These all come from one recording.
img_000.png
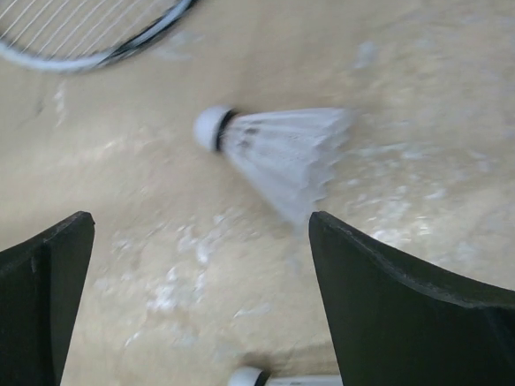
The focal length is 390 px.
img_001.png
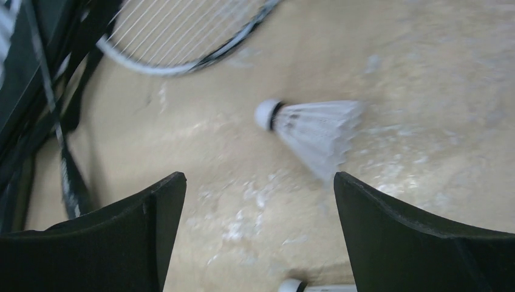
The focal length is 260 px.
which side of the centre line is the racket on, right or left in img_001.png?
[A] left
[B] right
A
